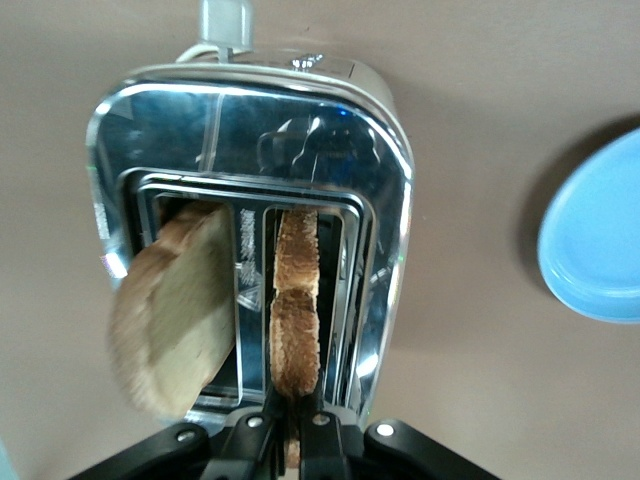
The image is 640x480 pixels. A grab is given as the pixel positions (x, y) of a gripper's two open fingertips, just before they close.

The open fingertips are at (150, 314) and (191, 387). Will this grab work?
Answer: No

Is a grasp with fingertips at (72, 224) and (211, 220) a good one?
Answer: No

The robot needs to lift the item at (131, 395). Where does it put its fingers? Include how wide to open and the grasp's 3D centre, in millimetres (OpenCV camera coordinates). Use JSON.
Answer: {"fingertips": [[100, 285], [217, 292]], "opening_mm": 58, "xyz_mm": [-78, 21, 183]}

